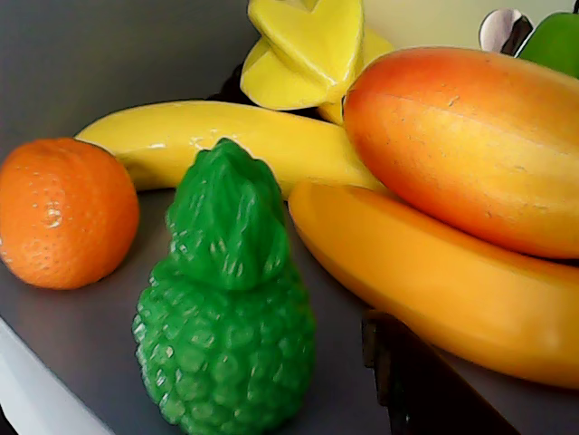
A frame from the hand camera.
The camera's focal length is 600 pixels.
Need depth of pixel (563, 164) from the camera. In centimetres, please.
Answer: about 14.8 centimetres
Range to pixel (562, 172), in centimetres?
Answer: about 14.9 centimetres
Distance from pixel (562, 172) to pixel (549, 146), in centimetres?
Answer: about 0.7 centimetres
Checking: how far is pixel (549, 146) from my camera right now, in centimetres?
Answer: about 14.9 centimetres
